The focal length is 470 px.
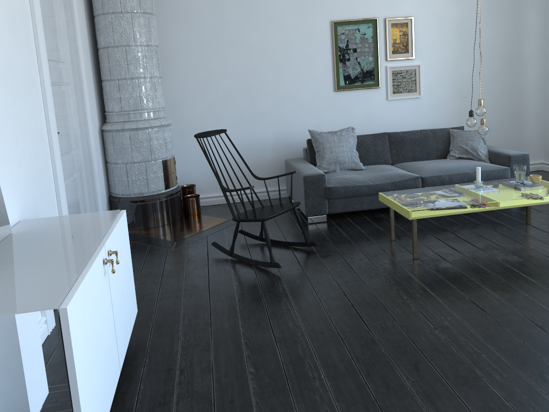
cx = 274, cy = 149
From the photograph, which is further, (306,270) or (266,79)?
(266,79)

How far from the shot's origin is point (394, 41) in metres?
5.63

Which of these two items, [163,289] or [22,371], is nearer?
[22,371]

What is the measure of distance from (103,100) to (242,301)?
2983mm

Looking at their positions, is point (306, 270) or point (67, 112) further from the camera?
point (67, 112)

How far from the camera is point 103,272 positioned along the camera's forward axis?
6.58ft

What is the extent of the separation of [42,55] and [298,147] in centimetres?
316

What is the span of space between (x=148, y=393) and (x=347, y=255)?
193 centimetres

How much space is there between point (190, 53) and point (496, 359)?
418 cm

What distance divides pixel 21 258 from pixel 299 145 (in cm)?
596

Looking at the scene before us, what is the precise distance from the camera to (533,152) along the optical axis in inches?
240

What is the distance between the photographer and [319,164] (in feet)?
16.4

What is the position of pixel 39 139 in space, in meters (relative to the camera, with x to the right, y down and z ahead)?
(-1.49, -0.06, 3.01)

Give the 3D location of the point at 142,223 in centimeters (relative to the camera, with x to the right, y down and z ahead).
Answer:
(-132, 74, 475)

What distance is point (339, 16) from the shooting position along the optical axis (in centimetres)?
549

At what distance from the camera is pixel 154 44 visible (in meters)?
4.78

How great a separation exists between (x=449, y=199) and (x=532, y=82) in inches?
224

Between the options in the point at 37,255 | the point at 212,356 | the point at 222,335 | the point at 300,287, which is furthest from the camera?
the point at 37,255

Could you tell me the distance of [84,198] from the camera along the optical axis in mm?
4161

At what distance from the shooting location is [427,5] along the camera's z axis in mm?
5631

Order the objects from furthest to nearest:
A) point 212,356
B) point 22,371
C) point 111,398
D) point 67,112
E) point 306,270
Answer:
point 67,112 > point 306,270 > point 212,356 > point 111,398 > point 22,371

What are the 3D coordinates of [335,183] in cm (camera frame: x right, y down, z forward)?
(59, 32, 457)

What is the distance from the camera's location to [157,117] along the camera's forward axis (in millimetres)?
4800
